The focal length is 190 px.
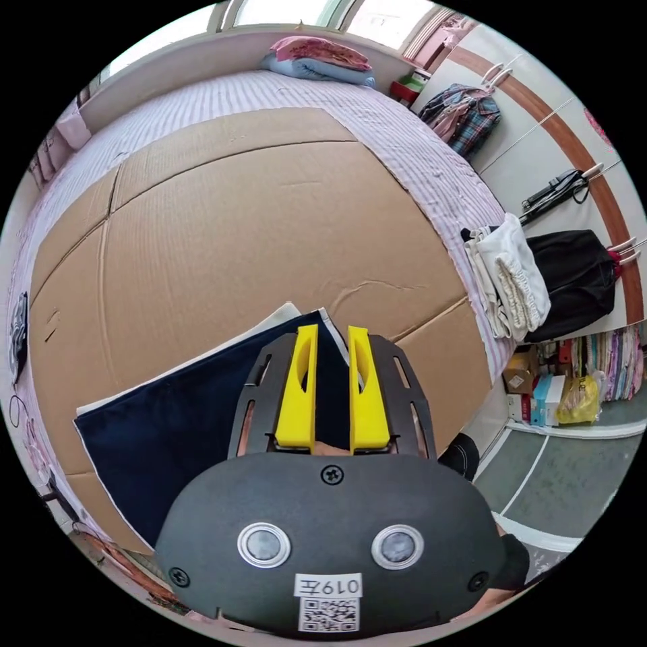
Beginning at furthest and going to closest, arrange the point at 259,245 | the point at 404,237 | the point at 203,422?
the point at 404,237 > the point at 259,245 > the point at 203,422

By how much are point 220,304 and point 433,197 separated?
2.718 feet

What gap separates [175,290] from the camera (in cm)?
30.8

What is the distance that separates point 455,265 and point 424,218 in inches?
6.89

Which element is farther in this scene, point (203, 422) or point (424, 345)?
point (424, 345)

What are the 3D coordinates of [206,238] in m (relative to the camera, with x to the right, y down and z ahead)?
(-0.260, -0.193, 0.337)

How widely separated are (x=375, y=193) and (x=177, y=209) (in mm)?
542

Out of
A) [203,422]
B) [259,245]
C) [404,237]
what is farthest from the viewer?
[404,237]

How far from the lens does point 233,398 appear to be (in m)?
0.284

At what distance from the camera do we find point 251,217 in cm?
36.8

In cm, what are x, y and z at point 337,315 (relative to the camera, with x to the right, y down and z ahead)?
(2.3, -2.4, 37.4)

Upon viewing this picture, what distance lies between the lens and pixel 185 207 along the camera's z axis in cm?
33.3

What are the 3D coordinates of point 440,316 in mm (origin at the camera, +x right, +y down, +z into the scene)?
(298, -30, 442)

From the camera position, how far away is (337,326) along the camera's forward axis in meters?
0.370

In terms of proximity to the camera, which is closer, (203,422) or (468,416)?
(203,422)

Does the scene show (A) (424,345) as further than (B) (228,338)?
Yes

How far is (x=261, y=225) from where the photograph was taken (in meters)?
0.370

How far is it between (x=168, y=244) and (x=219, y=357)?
0.298 m

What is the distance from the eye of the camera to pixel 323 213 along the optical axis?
410mm

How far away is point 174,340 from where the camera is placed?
29.4 cm

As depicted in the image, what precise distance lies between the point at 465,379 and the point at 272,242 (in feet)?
2.018

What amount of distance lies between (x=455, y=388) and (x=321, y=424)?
381 mm

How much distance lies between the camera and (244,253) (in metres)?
0.352
